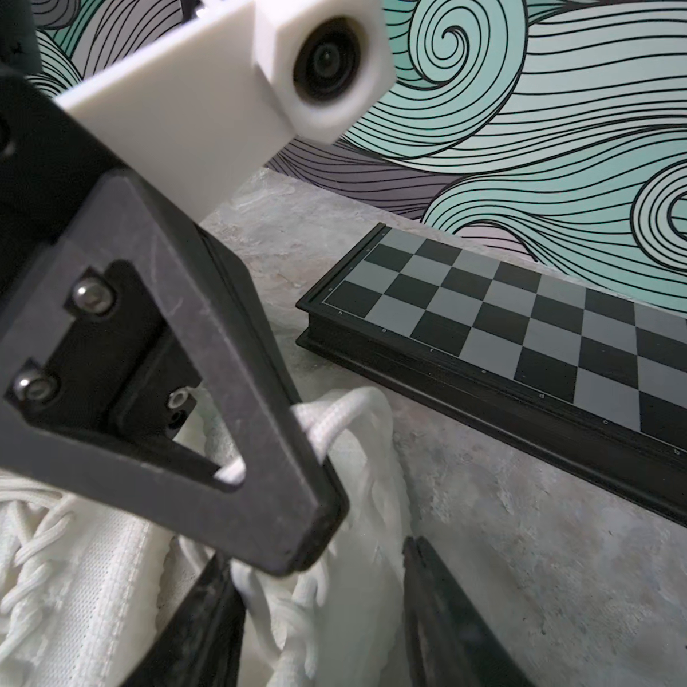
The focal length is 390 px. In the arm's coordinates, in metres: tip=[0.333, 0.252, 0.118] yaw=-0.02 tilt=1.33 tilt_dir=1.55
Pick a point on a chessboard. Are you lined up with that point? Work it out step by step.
Chessboard: pixel (476, 332)
Spot straight below the gripper: (318, 675)
Error right in the picture ≈ 0.113 m
Error up in the picture ≈ 0.177 m
Picture right, in the arm's axes = (cos(yaw), sin(yaw)) = (cos(-0.02), sin(-0.02)) = (1.000, -0.020)
Picture up, in the arm's axes = (-sin(yaw), cos(yaw)) = (0.020, 1.000)
Move = error right × picture right + error up × picture up = 0.113 × (1.000, -0.020) + 0.177 × (0.020, 1.000) = (0.117, 0.175) m
Target = tip + move = (0.333, 0.252) + (0.117, 0.175) = (0.450, 0.427) m
Length of the move = √(0.117² + 0.175²) = 0.211 m
Lined up (within 0.02 m)? 0.211 ≥ 0.02, so no
